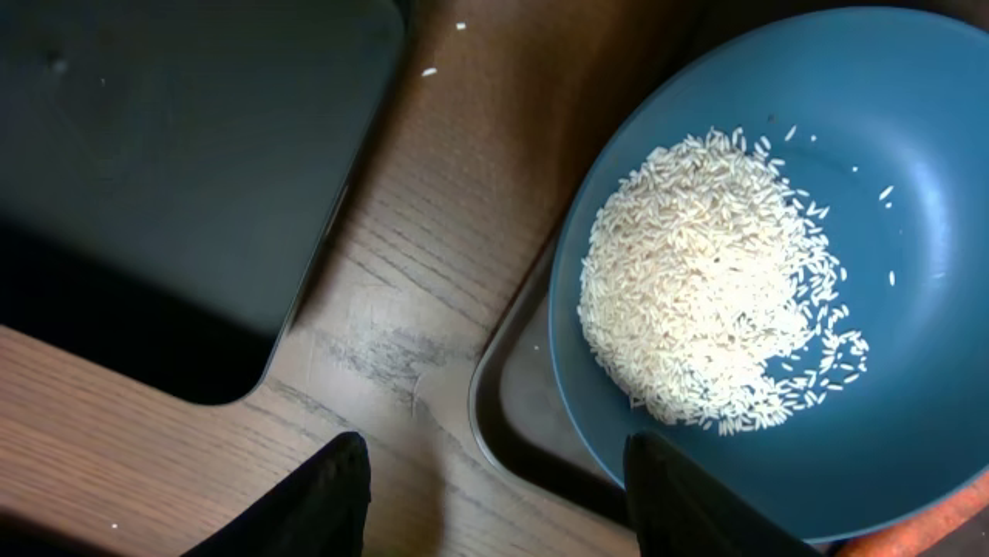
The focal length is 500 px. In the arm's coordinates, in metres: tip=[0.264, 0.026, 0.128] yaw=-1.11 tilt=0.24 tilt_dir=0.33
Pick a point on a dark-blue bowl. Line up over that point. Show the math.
Dark-blue bowl: pixel (867, 75)
Going straight down, the gripper lands at: (486, 288)
Offset right in the image ~ 0.142 m
Offset up in the image ~ 0.090 m
Image right, in the arm's axes = (cos(yaw), sin(yaw)) = (cos(-1.11), sin(-1.11)) = (0.445, -0.896)
Image up, in the arm's axes = (-sin(yaw), cos(yaw)) = (0.896, 0.445)
Move = offset right * image right + offset up * image up = 0.142 * (0.445, -0.896) + 0.090 * (0.896, 0.445) = (0.144, -0.087) m
New position = tip + move = (0.264, 0.026) + (0.144, -0.087) = (0.408, -0.061) m
Length of the move = sqrt(0.144**2 + (-0.087)**2) = 0.168 m
Lined up before the move (within 0.02 m)? 0.168 >= 0.02, so no
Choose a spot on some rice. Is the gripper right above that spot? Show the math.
Rice: pixel (705, 254)
Going straight down, the gripper lands at: (486, 288)
Offset right in the image ~ 0.094 m
Offset up in the image ~ 0.019 m
Image right, in the arm's axes = (cos(yaw), sin(yaw)) = (cos(-1.11), sin(-1.11)) = (0.445, -0.896)
Image up, in the arm's axes = (-sin(yaw), cos(yaw)) = (0.896, 0.445)
Move = offset right * image right + offset up * image up = 0.094 * (0.445, -0.896) + 0.019 * (0.896, 0.445) = (0.059, -0.076) m
New position = tip + move = (0.264, 0.026) + (0.059, -0.076) = (0.323, -0.050) m
Length of the move = sqrt(0.059**2 + (-0.076)**2) = 0.096 m
Lined up (within 0.02 m)? 0.096 >= 0.02, so no
